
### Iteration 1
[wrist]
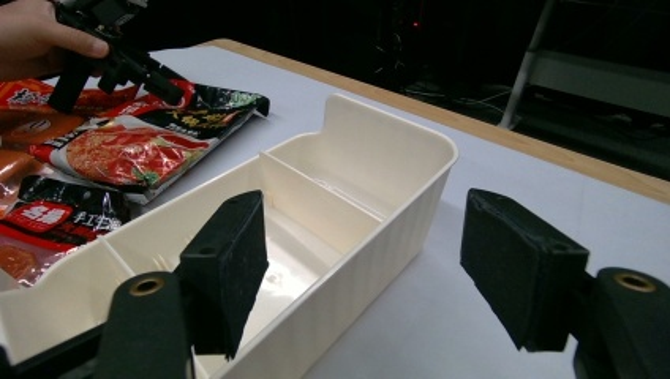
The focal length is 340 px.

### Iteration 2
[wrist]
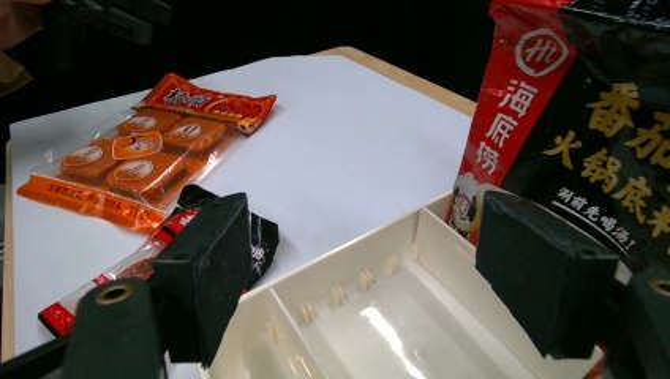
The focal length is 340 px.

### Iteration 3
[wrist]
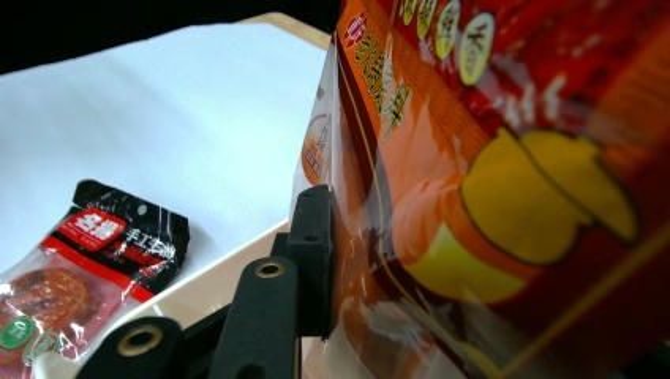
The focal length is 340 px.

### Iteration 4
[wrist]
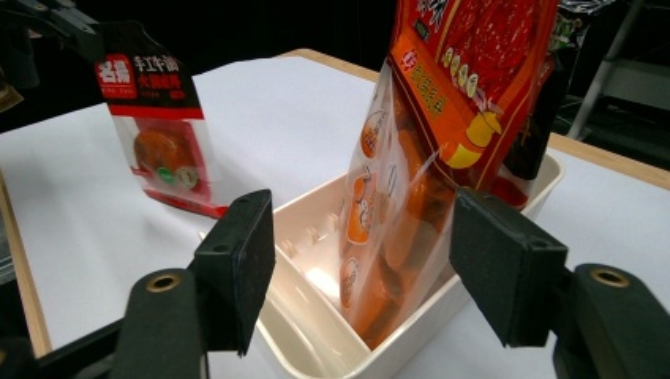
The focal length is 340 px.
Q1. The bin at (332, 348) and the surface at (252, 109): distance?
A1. around 39.6 cm

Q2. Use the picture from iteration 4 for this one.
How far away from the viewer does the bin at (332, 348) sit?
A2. around 22.2 cm

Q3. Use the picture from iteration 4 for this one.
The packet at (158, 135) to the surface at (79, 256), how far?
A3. around 14.2 cm

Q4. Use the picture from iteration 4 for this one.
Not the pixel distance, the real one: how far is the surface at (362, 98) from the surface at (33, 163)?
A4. around 45.0 cm

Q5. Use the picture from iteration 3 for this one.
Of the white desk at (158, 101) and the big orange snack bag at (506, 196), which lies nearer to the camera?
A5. the big orange snack bag

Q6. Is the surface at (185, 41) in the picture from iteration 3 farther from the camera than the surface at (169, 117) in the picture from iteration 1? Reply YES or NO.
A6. YES

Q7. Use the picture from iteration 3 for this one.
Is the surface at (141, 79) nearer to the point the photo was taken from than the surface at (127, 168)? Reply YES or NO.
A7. NO

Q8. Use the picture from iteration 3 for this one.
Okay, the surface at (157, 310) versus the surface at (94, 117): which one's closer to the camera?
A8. the surface at (157, 310)

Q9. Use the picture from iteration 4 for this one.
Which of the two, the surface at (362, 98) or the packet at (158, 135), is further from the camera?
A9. the surface at (362, 98)

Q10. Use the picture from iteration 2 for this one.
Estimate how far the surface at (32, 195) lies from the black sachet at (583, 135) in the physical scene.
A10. around 46.9 cm

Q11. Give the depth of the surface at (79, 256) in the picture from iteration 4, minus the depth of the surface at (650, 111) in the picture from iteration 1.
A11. -99.1 cm

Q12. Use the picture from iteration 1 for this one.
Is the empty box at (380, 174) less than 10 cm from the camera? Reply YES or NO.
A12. NO

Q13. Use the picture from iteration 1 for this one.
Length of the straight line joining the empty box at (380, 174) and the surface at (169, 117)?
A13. around 25.1 cm

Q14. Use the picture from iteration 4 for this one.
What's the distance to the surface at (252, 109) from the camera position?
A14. around 52.3 cm

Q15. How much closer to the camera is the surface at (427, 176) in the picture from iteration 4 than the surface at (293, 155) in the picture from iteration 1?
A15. 16.4 cm

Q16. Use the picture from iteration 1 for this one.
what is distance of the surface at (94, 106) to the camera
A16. around 43.6 cm

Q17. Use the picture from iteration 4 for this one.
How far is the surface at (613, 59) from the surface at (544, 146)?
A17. around 156.9 cm

